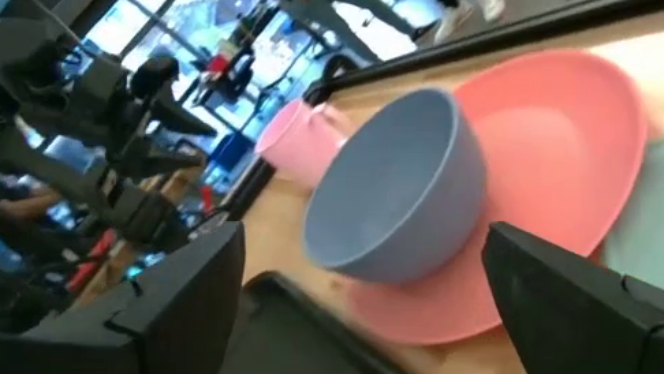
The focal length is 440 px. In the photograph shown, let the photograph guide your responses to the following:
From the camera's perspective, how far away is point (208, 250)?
8.8 cm

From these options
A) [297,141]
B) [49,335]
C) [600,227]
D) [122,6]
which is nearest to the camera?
[49,335]

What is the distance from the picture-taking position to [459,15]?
8.433 ft

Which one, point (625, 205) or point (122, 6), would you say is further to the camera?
point (122, 6)

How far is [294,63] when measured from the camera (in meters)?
4.195

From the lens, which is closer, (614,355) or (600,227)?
(614,355)

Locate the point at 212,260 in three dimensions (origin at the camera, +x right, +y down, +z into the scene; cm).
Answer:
(-2.3, 1.4, 8.5)

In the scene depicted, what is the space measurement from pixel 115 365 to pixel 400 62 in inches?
23.32

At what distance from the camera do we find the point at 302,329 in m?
0.396

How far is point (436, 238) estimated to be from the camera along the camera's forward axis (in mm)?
267

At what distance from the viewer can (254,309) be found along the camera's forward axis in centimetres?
48.9

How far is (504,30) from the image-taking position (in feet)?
1.412

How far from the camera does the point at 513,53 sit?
423 mm

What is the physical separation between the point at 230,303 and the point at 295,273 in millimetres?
386

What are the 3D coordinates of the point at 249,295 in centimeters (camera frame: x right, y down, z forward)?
(-9.4, 12.3, 51.0)

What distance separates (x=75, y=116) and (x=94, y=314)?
18.41 inches

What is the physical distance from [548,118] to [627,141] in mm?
83

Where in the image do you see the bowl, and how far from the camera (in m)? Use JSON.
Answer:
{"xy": [396, 201], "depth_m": 0.382}
